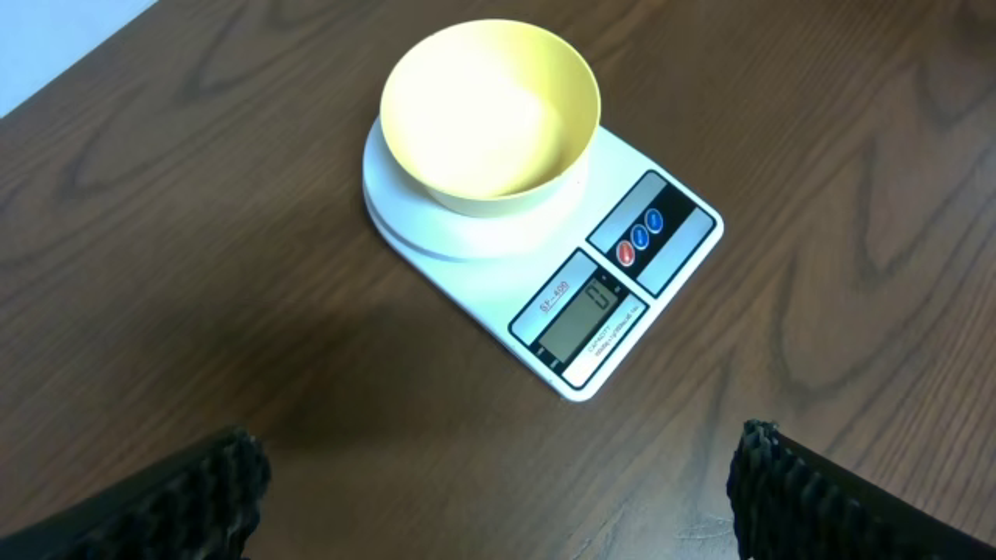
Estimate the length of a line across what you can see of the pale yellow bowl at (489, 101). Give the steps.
Physical size ≈ 11.7 cm
Edges: (382, 118), (598, 118)
Apparent size = 598 - 382 = 216 px
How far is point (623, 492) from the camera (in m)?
0.276
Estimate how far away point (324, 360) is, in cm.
31.0
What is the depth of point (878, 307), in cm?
30.7
